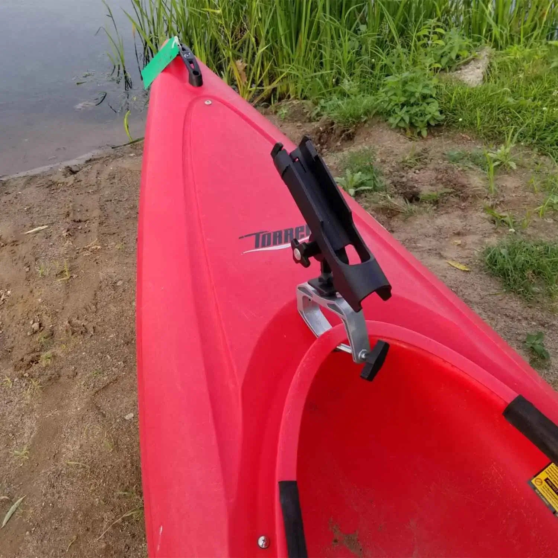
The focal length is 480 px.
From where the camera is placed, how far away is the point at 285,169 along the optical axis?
38.7 inches

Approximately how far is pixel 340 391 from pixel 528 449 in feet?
1.42

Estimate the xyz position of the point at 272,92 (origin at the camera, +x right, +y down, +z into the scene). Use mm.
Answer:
(-50, -1527, 3932)

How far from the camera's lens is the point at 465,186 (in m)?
2.62

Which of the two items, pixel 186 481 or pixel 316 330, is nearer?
pixel 186 481

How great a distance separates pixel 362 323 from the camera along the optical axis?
103cm

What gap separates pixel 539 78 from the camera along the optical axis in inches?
123

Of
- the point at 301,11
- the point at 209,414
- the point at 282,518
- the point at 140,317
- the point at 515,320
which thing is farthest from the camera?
the point at 301,11

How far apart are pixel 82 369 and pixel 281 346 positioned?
105 cm

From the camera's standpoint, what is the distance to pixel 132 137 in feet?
12.3

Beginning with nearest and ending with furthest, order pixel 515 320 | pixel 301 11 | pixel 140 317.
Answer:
pixel 140 317 → pixel 515 320 → pixel 301 11

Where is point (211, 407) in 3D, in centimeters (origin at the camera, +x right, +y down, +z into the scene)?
(-16, 31, 115)

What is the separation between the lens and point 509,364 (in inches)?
48.3

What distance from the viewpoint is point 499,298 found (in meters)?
2.05

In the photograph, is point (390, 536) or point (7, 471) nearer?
point (390, 536)

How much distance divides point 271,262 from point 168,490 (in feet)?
2.29

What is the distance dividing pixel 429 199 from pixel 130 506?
2001 millimetres

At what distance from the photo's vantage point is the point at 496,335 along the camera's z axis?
1.32 m

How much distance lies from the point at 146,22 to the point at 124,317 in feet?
10.8

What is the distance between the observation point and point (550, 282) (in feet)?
6.83

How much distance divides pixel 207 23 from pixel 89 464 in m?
3.42

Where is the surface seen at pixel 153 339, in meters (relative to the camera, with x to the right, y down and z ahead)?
(-0.35, 0.17, 1.33)

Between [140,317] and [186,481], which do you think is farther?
[140,317]
